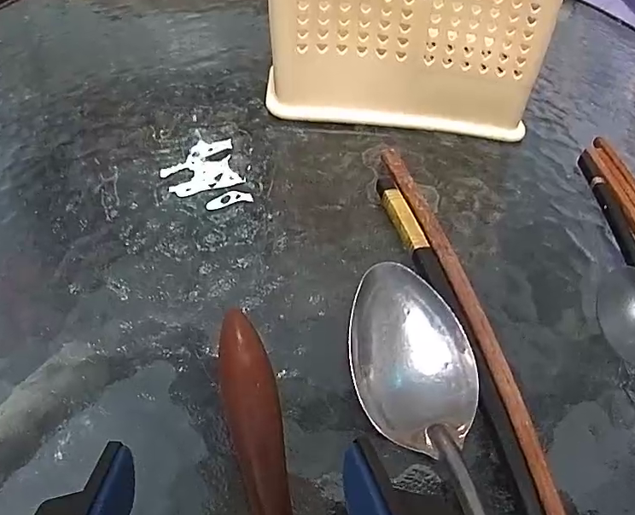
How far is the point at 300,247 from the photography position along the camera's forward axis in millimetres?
193

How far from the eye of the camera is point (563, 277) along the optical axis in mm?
194

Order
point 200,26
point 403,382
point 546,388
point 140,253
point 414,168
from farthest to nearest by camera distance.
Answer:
point 200,26
point 414,168
point 140,253
point 546,388
point 403,382

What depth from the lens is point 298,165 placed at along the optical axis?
227mm

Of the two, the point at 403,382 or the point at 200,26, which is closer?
the point at 403,382

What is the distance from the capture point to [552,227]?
214mm

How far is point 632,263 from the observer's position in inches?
7.93

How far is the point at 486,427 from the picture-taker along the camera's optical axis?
0.483 ft

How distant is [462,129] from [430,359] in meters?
0.152

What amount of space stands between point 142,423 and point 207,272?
61 mm

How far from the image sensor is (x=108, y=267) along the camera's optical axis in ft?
0.588

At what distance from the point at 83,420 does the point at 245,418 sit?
5.1 cm

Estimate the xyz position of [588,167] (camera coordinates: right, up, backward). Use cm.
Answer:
(14.0, 4.9, -24.1)

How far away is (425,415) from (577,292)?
0.095 m

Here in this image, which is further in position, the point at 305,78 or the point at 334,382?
the point at 305,78

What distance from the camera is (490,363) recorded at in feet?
0.507

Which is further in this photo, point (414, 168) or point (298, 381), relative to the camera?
point (414, 168)

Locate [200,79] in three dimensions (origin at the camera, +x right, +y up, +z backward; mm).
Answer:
(-63, 102, -279)

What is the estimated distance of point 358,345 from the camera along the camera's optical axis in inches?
5.76

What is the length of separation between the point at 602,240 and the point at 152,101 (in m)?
0.232

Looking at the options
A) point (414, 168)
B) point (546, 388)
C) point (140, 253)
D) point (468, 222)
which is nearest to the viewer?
point (546, 388)

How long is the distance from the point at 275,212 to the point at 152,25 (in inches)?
8.97

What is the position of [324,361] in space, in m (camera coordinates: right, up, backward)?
(0.003, -0.032, -0.160)
